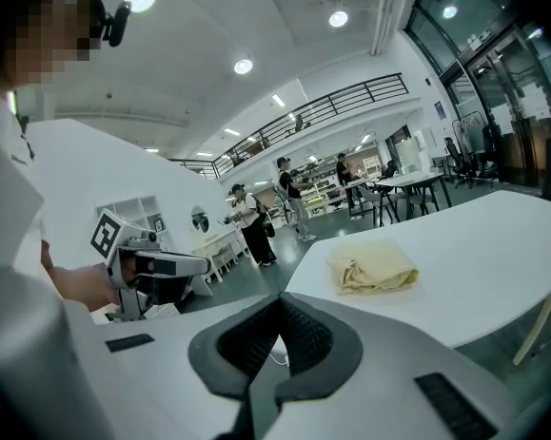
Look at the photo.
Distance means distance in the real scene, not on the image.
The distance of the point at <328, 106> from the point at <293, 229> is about 4.2 metres.
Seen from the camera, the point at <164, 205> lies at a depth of 2.2 metres.
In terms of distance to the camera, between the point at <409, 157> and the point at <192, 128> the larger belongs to the point at <192, 128>.
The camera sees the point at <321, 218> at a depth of 4.6 metres.
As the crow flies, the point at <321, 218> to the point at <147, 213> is 4.5 metres.
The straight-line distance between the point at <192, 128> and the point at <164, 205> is 5.6 metres.
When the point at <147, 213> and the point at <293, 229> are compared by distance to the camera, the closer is the point at <147, 213>.
